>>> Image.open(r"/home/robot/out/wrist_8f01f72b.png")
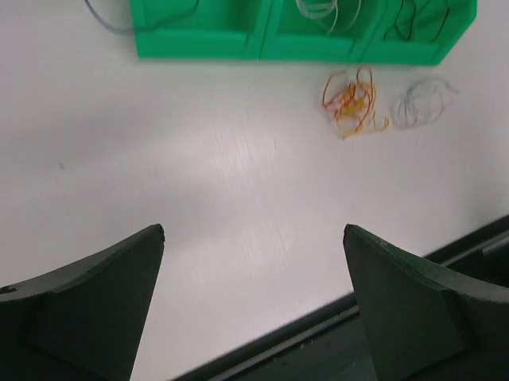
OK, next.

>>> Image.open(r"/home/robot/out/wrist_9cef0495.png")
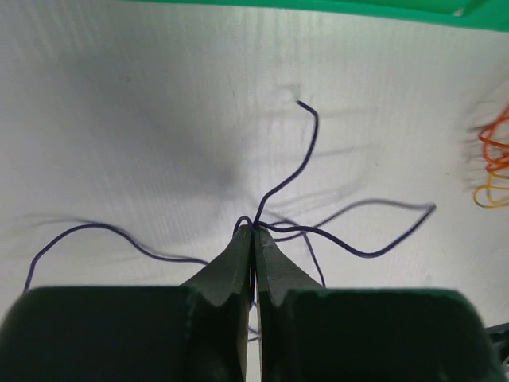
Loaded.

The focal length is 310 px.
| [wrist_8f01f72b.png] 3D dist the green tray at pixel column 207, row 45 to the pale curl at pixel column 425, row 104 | 31.0cm |
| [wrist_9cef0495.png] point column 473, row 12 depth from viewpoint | 12.7cm |
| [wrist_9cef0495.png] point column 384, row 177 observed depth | 17.3cm |
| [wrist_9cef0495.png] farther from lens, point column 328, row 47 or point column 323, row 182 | Point column 323, row 182 |
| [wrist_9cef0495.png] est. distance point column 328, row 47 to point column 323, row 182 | 6.7cm |
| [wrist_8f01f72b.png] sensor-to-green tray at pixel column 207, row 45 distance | 30.1cm |
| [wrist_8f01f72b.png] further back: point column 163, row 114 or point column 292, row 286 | Point column 292, row 286 |
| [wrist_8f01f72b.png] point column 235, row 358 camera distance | 38.7cm |
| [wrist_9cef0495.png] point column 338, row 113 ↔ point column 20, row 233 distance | 16.1cm |
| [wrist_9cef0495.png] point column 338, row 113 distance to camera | 14.4cm |
